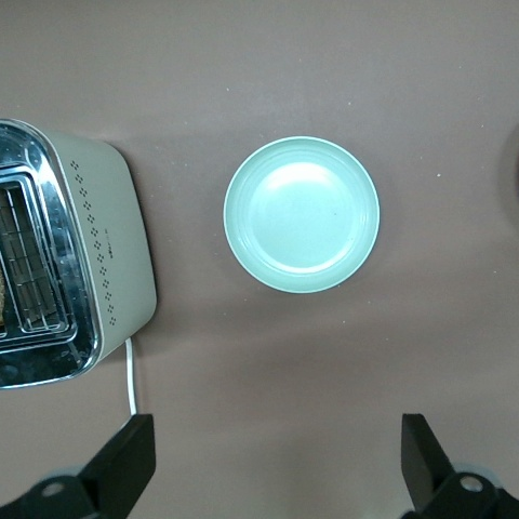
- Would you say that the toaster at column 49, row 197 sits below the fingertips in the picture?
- No.
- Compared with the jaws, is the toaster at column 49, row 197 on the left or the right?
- Left, I think.
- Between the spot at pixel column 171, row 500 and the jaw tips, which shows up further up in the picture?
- The jaw tips are further up in the picture.
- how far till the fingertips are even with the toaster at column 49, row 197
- 219 millimetres ahead.
